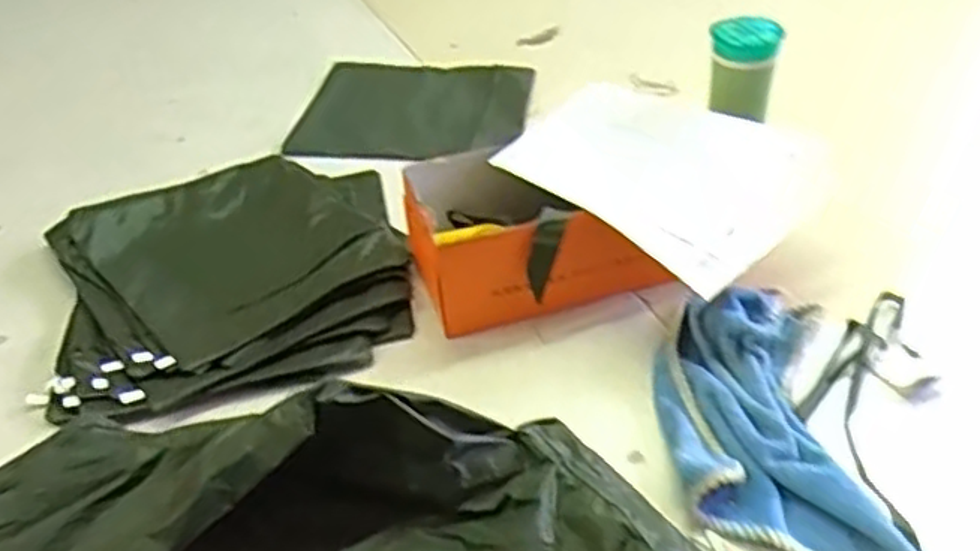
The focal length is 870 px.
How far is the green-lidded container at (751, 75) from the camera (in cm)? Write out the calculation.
Edges: (747, 15), (747, 120)
Physical size ≈ 12.2 cm
Size in the image = 120 − 15 = 105 px
Depth = focal length × physical size / size in the image = 870 × 12.2 / 105 = 101.1 cm
